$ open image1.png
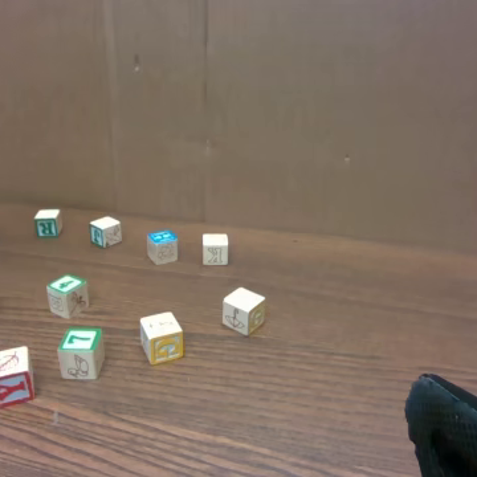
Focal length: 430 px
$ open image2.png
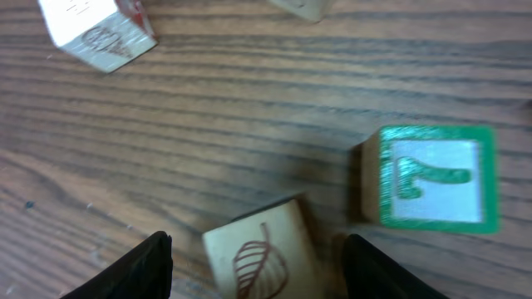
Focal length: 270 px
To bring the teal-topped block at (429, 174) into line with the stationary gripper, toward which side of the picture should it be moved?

left

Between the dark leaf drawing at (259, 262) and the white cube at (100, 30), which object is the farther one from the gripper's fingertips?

the white cube

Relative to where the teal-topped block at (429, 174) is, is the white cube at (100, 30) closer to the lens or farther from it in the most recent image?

farther

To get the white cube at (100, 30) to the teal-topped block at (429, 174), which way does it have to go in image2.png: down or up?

down

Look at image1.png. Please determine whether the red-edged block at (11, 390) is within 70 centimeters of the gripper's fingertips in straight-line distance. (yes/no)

yes

